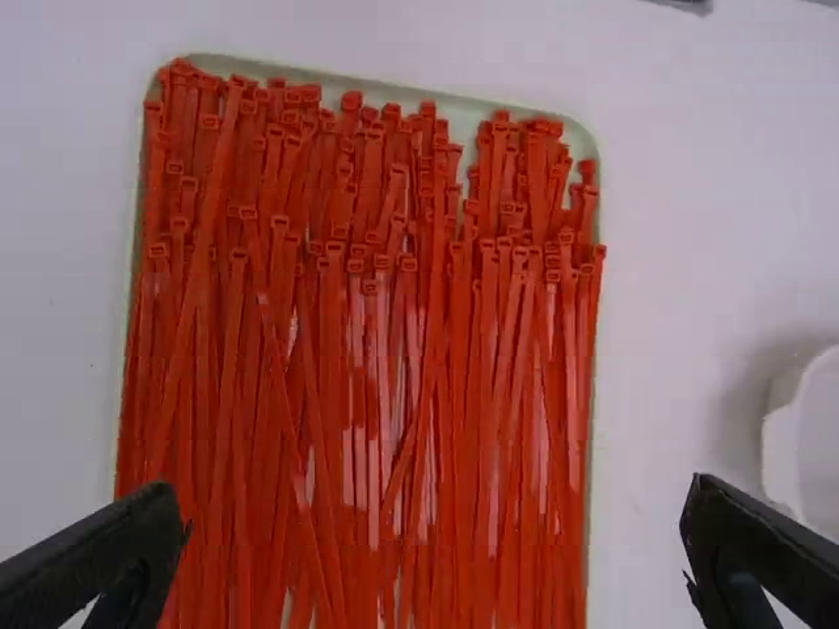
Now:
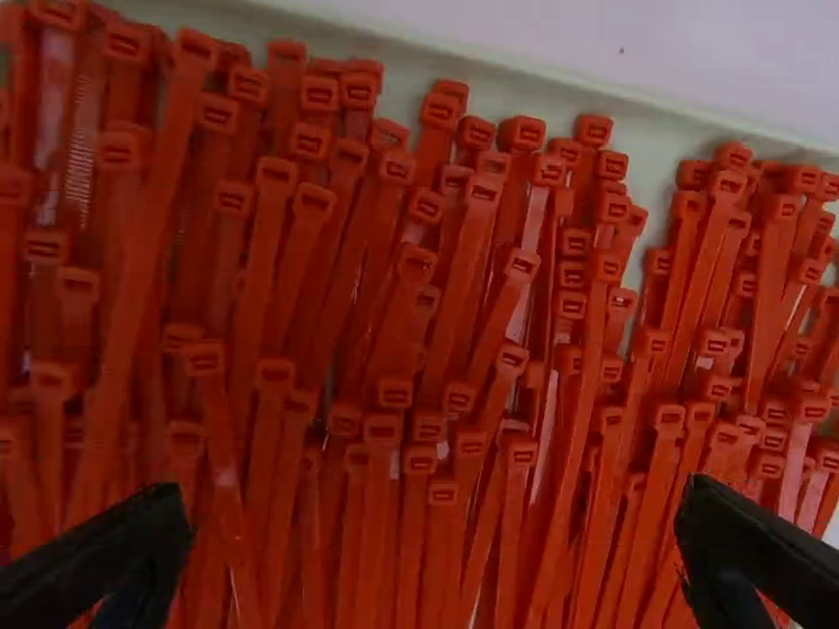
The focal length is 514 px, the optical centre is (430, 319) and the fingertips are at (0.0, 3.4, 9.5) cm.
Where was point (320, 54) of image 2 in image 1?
[293, 82]
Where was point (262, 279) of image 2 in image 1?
[272, 179]
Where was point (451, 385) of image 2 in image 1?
[368, 231]
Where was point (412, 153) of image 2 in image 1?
[338, 123]
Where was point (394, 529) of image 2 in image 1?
[345, 301]
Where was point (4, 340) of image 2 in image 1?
[158, 209]
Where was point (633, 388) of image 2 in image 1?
[467, 234]
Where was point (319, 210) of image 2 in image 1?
[295, 147]
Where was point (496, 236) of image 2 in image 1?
[383, 159]
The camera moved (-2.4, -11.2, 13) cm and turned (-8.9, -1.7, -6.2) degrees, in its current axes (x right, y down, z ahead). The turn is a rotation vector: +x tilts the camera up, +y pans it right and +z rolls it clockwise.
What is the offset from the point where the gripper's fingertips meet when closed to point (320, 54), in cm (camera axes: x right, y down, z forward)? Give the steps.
In image 1: (293, 82)
Lens distortion: small
Without the rotation = (293, 82) rotated by (8.9, 1.7, 6.2) degrees = (330, -35)
Parallax in y = -35 − 54 = -89 px
Pixels from centre = -35 − 319 = -354 px
Depth = (focal length × move down − pixels from centre × move ahead) / parallax = (514 × (-11.2) − (-354) × 13) / (-89) = (-5756.8 − (-4602)) / (-89) = -1154.8 / (-89) = 13.0 cm
Right of the camera = (x − centre x) × depth / focal length = (320 − 430) × 13.0 / 514 = -2.8 cm
Down from the camera = (y − centre y) × depth / focal length = (54 − 319) × 13.0 / 514 = -6.7 cm
Offset = (right, down, depth) − fingertips = (-2.8, -6.7, 13.0) − (0.0, 3.4, 9.5) = (-2.8, -10.1, 3.5) cm
Between the fingers? no
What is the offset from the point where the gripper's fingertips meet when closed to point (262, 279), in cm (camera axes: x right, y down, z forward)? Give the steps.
In image 1: (272, 179)
Lens distortion: small
Without the rotation = (272, 179) rotated by (8.9, 1.7, 6.2) degrees = (301, 74)
Parallax in y = 74 − 279 = -205 px
Pixels from centre = 74 − 319 = -245 px
Depth = (focal length × move down − pixels from centre × move ahead) / parallax = (514 × (-11.2) − (-245) × 13) / (-205) = (-5756.8 − (-3185)) / (-205) = -2571.8 / (-205) = 12.5 cm
Right of the camera = (x − centre x) × depth / focal length = (262 − 430) × 12.5 / 514 = -4.1 cm
Down from the camera = (y − centre y) × depth / focal length = (279 − 319) × 12.5 / 514 = -1.0 cm
Offset = (right, down, depth) − fingertips = (-4.1, -1.0, 12.5) − (0.0, 3.4, 9.5) = (-4.1, -4.4, 3.0) cm
Between the fingers? no
